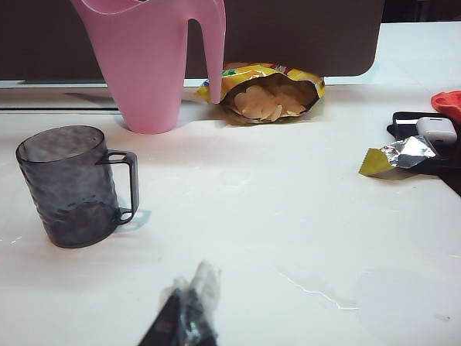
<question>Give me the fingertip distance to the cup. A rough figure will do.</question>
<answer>The cup is located 9 inches from the end effector's fingertips.</answer>
